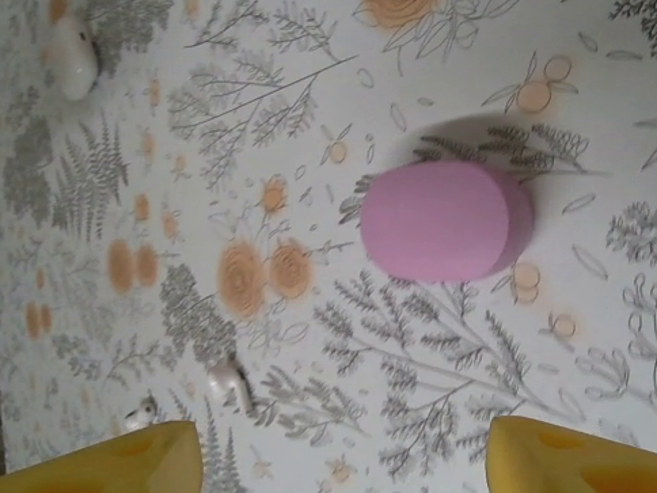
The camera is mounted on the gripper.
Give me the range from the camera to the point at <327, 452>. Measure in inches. about 10.0 inches
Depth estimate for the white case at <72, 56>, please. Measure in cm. about 38.7 centimeters
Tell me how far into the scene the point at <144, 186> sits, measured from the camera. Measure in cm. about 36.1 centimeters
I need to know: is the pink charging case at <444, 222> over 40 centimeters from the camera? nope
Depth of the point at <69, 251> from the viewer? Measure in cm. about 46.1 centimeters
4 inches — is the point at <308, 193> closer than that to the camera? nope
